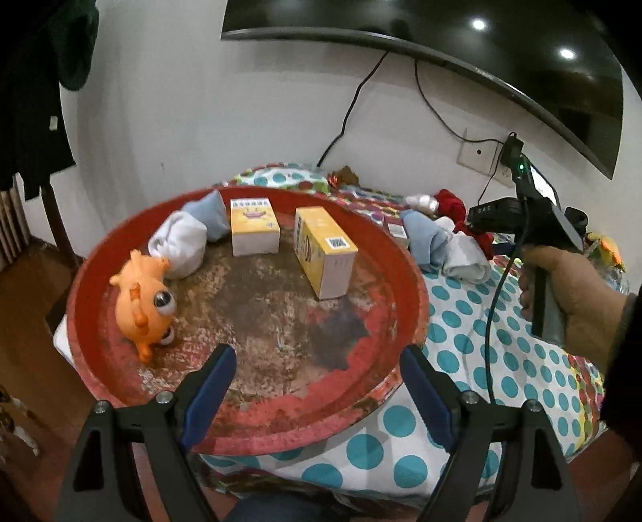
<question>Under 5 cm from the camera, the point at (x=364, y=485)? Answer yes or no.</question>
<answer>no</answer>
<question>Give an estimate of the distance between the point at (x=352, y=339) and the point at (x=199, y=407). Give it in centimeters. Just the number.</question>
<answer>14</answer>
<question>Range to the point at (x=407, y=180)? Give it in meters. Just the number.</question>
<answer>0.49</answer>
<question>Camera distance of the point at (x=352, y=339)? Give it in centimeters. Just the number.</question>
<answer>19</answer>
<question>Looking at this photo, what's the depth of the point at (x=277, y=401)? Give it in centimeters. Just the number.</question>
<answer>14</answer>
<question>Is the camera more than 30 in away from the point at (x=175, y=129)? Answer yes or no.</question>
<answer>no</answer>
